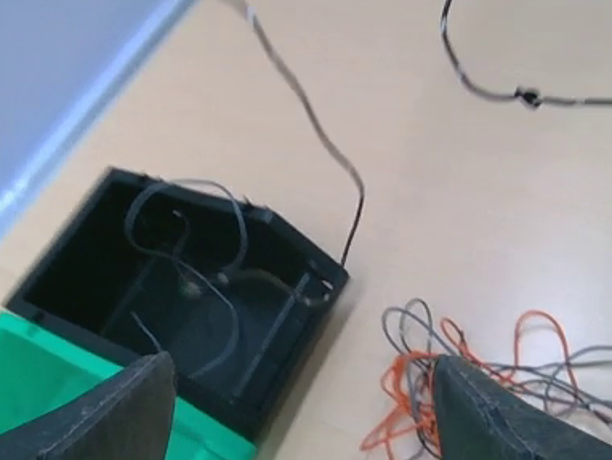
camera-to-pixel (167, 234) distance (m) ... 0.469
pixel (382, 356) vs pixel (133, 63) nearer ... pixel (382, 356)
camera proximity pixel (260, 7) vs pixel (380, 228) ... pixel (380, 228)
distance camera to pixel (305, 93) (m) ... 0.550
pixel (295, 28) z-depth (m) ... 0.608
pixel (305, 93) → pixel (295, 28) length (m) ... 0.092
